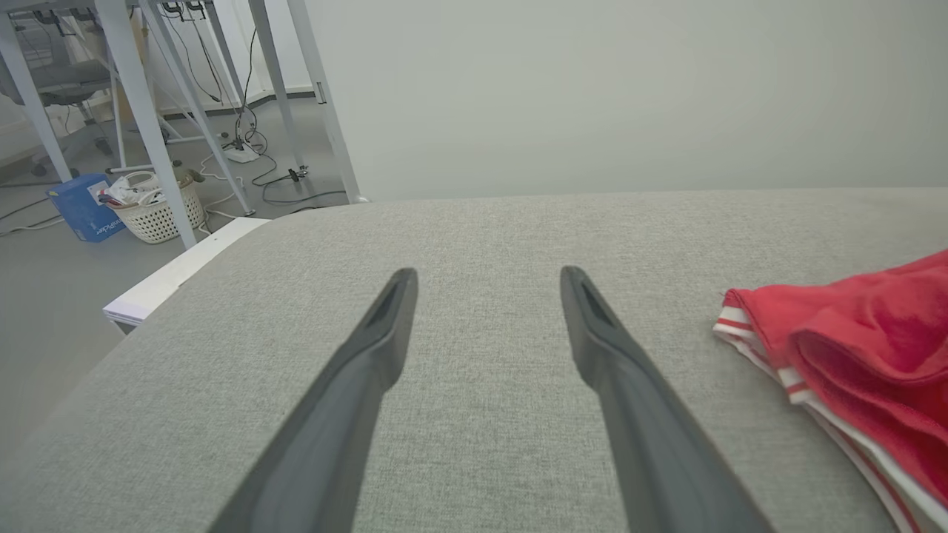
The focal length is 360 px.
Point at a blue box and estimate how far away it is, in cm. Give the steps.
Pixel: (78, 207)
Endpoints: (74, 178), (102, 241)
Size in pixels = sqrt((102 - 74)**2 + (241 - 178)**2) = 69 px
Physical size ~ 23.6 cm
Distance from the camera = focal length * physical size / size in pixels = 360 * 23.6 / 69 = 123.1 cm
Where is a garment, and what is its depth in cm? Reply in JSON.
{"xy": [852, 349], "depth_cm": 14.0}
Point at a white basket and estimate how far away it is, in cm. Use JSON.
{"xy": [156, 207], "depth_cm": 112.6}
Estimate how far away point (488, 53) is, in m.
0.530
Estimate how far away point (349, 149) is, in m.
0.663
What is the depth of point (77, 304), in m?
1.005
